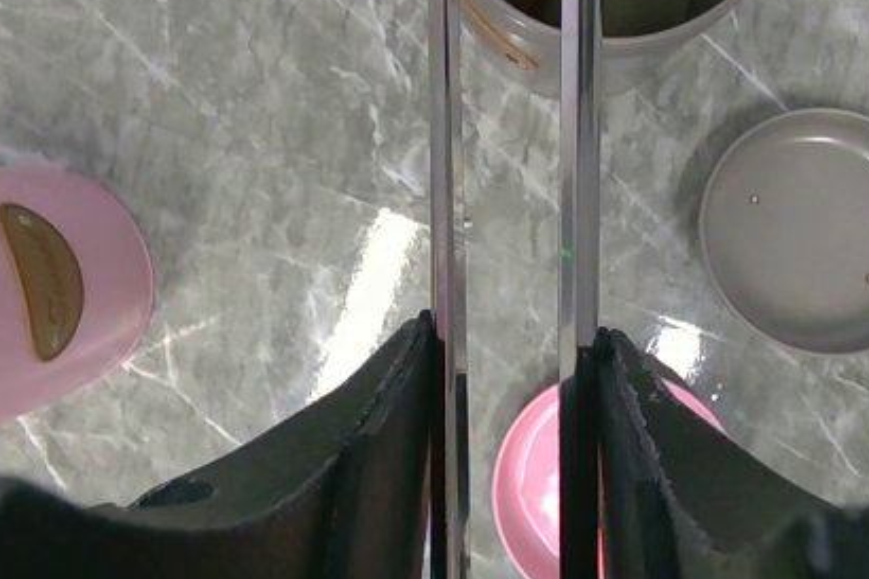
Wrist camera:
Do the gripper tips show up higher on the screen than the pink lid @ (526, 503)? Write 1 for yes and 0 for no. 1
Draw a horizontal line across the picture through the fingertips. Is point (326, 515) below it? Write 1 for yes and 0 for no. 1
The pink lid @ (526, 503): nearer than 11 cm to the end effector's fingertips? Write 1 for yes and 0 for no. 0
